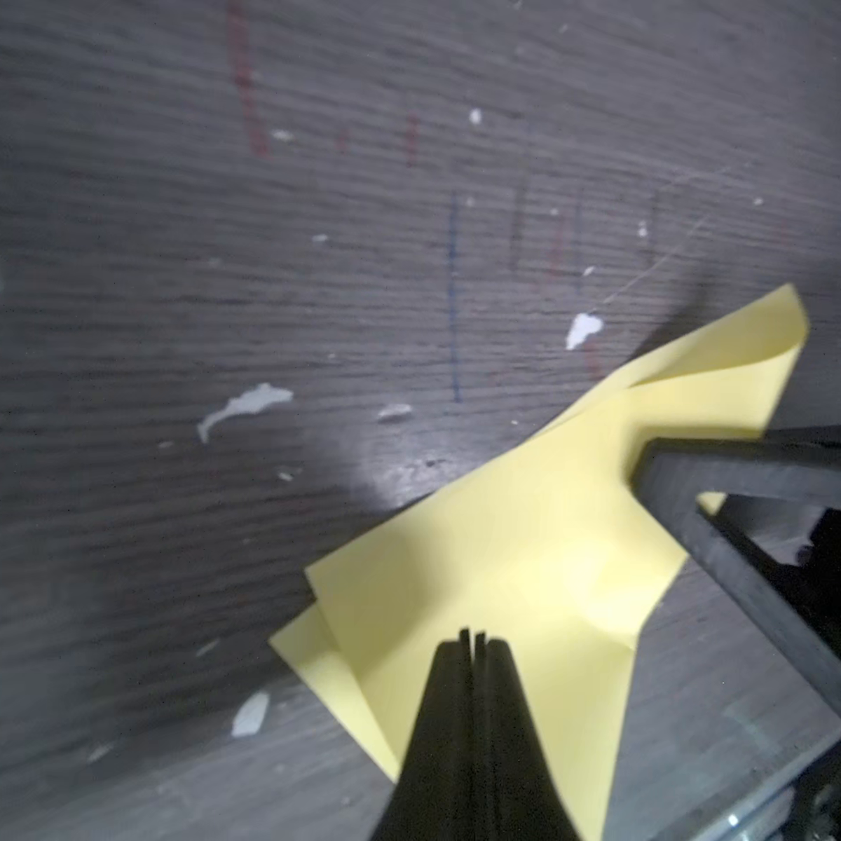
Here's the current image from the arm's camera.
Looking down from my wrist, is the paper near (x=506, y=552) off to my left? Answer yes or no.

No.

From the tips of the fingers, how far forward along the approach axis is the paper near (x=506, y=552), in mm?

25 mm.

